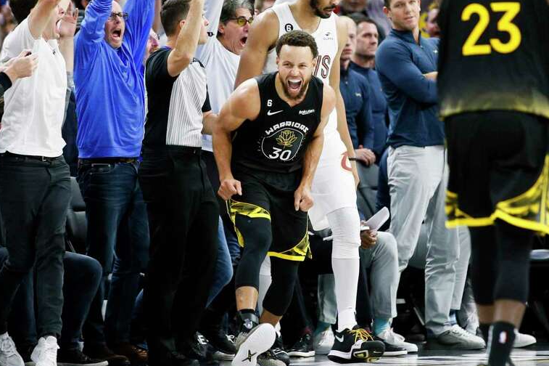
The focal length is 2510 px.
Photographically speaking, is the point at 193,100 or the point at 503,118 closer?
the point at 503,118

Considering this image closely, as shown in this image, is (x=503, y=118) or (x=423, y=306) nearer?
(x=503, y=118)

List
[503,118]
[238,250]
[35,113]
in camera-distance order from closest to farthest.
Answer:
[503,118]
[35,113]
[238,250]

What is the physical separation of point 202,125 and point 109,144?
31.1 inches

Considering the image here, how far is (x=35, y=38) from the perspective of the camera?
13724 mm

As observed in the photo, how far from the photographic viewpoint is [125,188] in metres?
14.9

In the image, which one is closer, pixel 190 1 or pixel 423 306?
pixel 190 1

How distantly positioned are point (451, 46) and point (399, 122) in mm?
6795

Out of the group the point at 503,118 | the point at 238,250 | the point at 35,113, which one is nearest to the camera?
the point at 503,118

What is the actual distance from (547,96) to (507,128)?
0.25m

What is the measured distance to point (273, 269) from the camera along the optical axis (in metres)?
14.1

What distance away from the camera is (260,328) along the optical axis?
1314 cm

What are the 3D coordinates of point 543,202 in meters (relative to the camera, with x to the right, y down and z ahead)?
(1.08, 0.08, 10.09)

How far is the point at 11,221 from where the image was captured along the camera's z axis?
13.6m

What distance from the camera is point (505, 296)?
9.76 metres

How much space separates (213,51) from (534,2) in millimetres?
6272

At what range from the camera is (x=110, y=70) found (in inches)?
598

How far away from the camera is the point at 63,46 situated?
16.5 meters

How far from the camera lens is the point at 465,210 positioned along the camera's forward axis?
10235 millimetres

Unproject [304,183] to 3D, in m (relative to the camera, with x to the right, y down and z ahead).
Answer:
(0.17, 0.00, 13.96)

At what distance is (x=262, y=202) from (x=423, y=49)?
3812mm

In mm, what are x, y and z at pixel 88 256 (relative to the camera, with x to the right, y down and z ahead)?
(-1097, 433, 14786)

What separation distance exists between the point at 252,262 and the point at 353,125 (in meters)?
5.83
